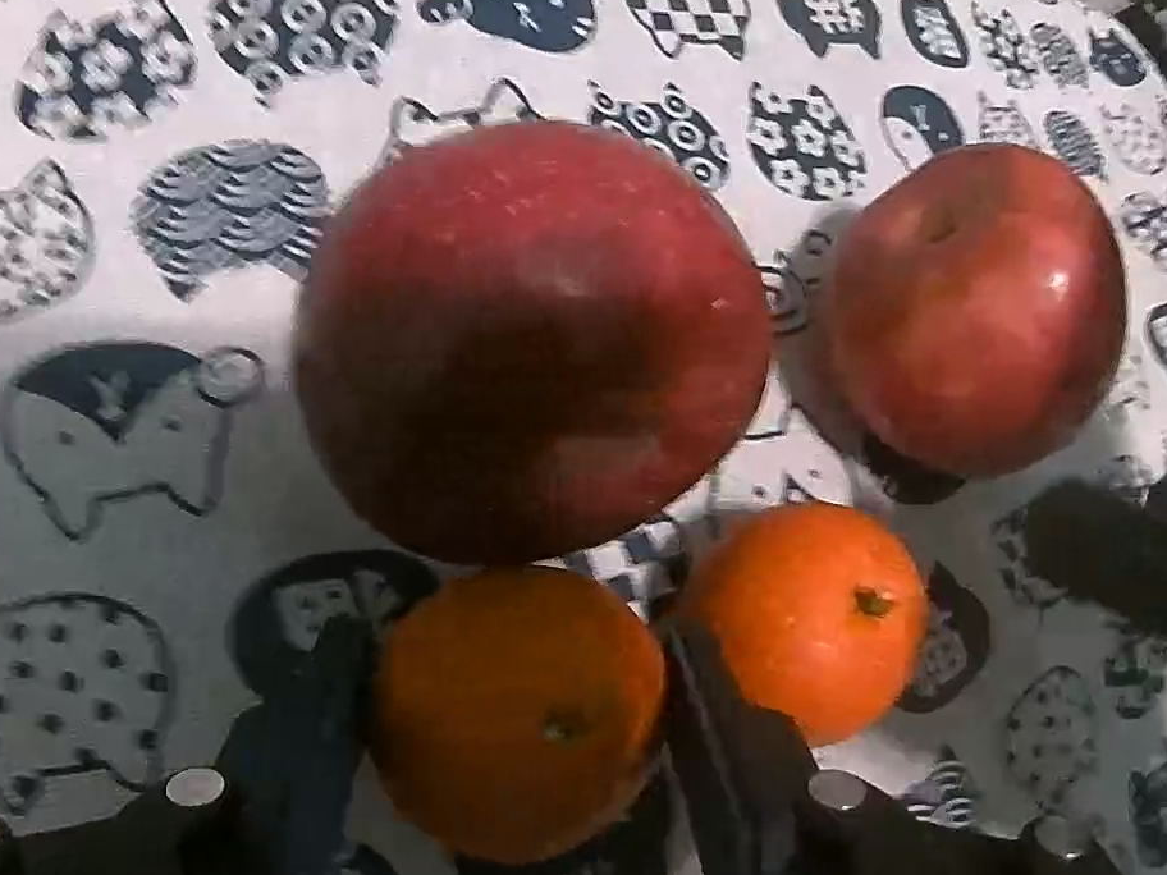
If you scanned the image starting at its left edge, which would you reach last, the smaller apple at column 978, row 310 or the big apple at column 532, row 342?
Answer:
the smaller apple
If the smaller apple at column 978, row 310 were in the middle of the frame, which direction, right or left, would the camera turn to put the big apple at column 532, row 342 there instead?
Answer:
left
